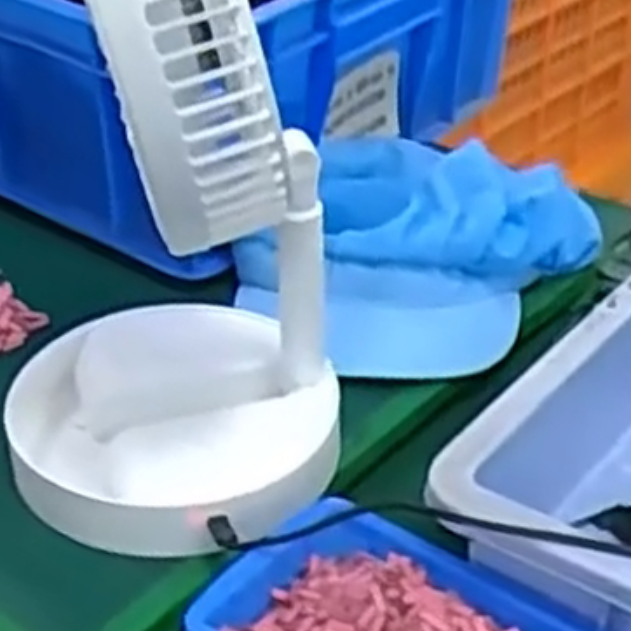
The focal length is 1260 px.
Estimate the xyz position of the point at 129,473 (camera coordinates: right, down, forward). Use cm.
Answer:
(-8.3, 7.0, 55.5)

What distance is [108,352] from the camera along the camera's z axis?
642 mm

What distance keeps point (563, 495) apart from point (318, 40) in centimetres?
28.8

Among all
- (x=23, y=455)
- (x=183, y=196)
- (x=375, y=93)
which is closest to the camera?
(x=183, y=196)

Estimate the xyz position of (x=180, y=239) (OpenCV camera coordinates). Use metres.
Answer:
(-0.050, -0.028, 0.469)

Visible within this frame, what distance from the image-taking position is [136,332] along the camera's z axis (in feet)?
2.131

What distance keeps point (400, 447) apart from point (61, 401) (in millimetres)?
172

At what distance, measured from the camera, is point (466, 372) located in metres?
0.654

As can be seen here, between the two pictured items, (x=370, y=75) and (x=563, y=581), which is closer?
(x=563, y=581)

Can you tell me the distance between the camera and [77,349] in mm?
631

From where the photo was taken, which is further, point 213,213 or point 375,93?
point 375,93

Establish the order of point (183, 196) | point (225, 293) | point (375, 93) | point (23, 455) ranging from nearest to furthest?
1. point (183, 196)
2. point (23, 455)
3. point (225, 293)
4. point (375, 93)

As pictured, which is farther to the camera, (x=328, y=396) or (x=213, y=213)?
(x=328, y=396)

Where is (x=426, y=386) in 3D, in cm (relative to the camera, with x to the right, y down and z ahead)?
(5.7, 3.6, 64.5)

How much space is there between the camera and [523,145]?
4.617 ft

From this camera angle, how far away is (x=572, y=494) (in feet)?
1.921

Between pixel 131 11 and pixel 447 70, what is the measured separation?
46.1cm

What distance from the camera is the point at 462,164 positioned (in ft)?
2.231

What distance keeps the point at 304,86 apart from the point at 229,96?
0.280 metres

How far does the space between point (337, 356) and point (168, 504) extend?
113 mm

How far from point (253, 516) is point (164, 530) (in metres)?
0.041

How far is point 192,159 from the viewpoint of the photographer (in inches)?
17.20

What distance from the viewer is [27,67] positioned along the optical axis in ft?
2.412
